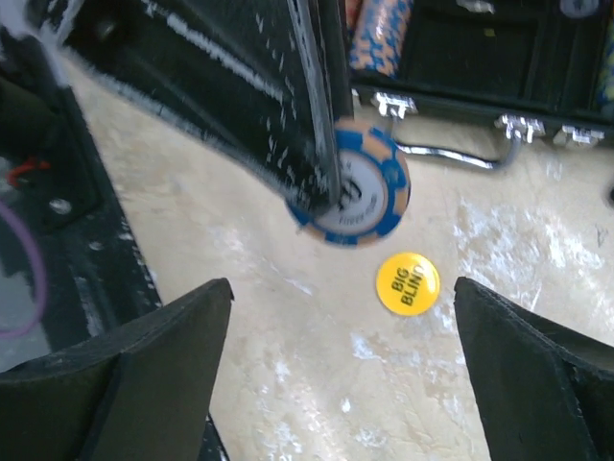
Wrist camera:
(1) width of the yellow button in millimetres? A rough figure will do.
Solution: 50
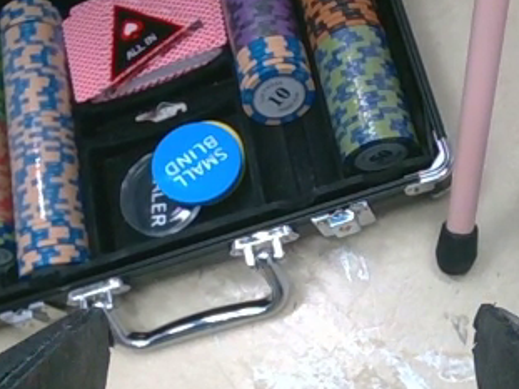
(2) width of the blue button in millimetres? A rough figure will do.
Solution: 50
